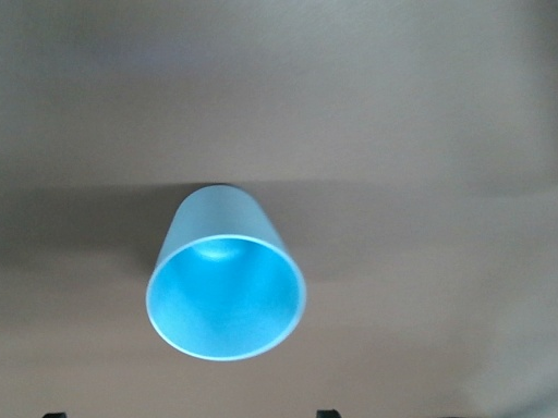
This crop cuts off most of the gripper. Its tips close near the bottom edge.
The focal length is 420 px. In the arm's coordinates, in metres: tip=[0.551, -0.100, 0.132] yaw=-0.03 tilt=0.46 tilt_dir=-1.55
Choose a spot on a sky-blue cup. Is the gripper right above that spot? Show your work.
Sky-blue cup: at (227, 287)
Where the gripper would land: (197, 244)
Error right in the image ≈ 0.017 m
Error up in the image ≈ -0.014 m
Image right, in the arm's axes = (cos(yaw), sin(yaw)) = (cos(-0.03), sin(-0.03)) = (1.000, -0.030)
Image up, in the arm's axes = (-sin(yaw), cos(yaw)) = (0.030, 1.000)
Move = error right × image right + error up × image up = 0.017 × (1.000, -0.030) + (-0.014) × (0.030, 1.000) = (0.017, -0.015) m
Goal = tip + move = (0.551, -0.100) + (0.017, -0.015) = (0.568, -0.115) m
Distance to move = √(0.017² + (-0.015)²) = 0.023 m
Lined up (within 0.02 m)? 0.023 ≥ 0.02, so no
